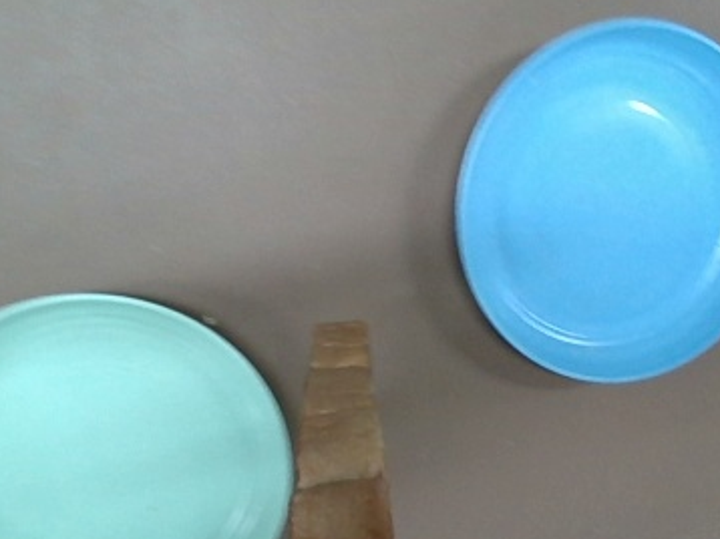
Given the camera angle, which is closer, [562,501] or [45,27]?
[45,27]

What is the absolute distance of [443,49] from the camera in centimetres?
42.6

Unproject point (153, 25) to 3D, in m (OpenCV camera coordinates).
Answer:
(-0.101, -0.119, 0.401)

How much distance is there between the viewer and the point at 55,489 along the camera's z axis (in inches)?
16.46

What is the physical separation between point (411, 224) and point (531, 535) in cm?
21.5

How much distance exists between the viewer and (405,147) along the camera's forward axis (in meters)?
0.430

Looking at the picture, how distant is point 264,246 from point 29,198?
0.119 m

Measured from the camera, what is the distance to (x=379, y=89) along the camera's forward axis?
1.389ft

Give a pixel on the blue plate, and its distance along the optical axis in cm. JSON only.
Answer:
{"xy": [624, 200], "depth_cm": 45.0}

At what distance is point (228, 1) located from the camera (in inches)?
15.95

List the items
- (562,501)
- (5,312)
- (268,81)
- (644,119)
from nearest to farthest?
1. (5,312)
2. (268,81)
3. (644,119)
4. (562,501)

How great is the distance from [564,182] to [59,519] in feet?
1.106

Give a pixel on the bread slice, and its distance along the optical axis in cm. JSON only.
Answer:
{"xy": [342, 483], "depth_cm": 13.8}

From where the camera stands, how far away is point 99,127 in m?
0.402

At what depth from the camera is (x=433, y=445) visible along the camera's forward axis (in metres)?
0.458

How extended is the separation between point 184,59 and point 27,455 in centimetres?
22.2

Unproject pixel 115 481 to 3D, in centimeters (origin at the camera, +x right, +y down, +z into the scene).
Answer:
(-13.4, 11.7, 42.3)

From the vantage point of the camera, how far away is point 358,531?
0.416ft

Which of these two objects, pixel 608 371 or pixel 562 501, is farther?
pixel 562 501
